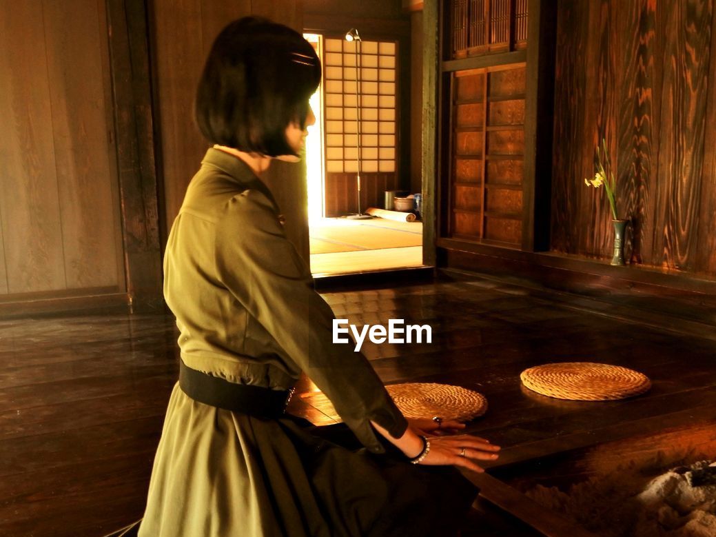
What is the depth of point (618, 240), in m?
4.79
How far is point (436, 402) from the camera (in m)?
2.98
